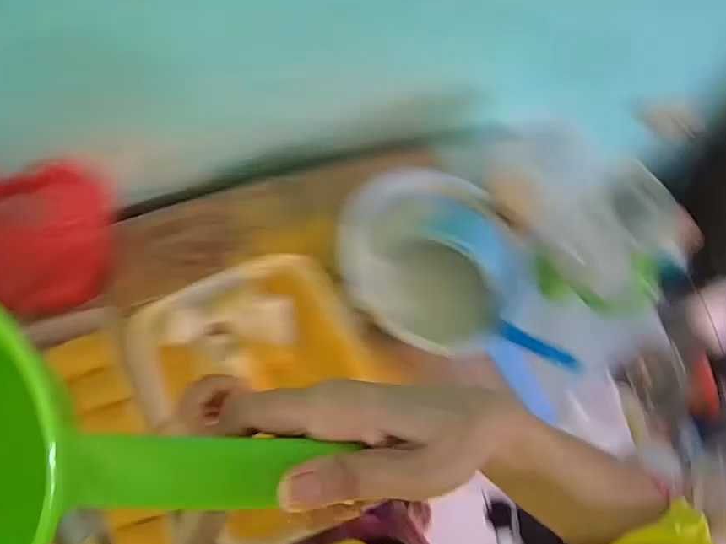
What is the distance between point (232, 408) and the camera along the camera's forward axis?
0.639 ft

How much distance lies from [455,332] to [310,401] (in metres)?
0.448

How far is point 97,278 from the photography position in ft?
2.106

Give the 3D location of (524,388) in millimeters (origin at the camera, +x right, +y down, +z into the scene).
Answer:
(206, 141, 621)

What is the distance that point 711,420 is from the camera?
136.6cm

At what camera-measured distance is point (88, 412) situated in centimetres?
56.1

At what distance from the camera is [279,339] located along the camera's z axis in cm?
61.1

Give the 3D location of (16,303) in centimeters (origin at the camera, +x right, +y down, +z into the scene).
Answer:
(-43.6, 3.0, 55.3)

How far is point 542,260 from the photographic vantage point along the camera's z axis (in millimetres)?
741

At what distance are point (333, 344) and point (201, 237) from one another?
269 millimetres

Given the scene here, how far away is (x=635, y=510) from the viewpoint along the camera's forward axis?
279mm

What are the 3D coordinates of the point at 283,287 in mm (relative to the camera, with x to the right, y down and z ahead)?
(-96, 19, 625)

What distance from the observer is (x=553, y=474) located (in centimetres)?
26.2

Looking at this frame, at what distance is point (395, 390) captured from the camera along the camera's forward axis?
0.198 metres
